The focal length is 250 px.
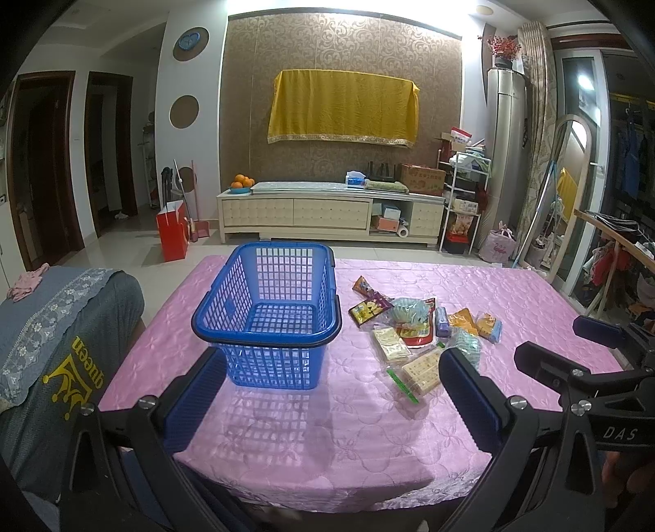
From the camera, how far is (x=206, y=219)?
199.3 cm

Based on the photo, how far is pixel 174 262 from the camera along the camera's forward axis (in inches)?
58.06

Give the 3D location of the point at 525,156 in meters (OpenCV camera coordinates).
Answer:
(1.593, -0.963, 1.421)

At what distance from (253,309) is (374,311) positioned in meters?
0.23

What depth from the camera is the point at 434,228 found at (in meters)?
1.79

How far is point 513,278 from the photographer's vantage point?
2.130 ft

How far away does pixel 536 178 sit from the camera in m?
1.39

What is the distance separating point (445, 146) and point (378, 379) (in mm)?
1974

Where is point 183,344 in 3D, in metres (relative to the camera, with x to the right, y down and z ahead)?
(-0.254, 0.121, 0.368)

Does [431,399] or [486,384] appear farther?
[431,399]

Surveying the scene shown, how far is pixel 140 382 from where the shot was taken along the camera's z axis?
0.28m

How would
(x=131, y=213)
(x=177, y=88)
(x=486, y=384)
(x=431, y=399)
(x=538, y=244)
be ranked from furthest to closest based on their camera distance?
(x=131, y=213) → (x=538, y=244) → (x=177, y=88) → (x=431, y=399) → (x=486, y=384)

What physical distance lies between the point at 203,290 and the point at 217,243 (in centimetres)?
139.3

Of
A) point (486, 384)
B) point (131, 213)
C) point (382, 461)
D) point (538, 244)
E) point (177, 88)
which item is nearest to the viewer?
point (486, 384)

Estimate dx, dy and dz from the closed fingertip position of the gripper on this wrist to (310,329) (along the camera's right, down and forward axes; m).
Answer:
(-0.035, 0.062, 0.308)

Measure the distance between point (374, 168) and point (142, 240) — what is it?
83.32 inches

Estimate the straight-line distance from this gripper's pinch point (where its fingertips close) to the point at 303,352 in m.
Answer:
0.15

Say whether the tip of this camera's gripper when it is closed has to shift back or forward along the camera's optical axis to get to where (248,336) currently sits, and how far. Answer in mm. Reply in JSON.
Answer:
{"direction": "forward", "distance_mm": 115}

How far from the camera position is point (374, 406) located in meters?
0.31

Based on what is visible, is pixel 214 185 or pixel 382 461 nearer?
pixel 382 461

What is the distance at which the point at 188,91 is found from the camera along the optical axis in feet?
4.61

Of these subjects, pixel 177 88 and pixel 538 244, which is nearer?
pixel 177 88

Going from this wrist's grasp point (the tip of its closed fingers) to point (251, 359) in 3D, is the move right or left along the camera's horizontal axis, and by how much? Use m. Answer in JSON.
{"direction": "left", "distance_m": 0.093}

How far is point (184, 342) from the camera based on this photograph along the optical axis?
37.3 centimetres

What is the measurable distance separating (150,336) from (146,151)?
326.0cm

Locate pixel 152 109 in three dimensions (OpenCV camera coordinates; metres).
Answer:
(-2.218, -2.051, 2.013)

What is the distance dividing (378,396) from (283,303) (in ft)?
0.86
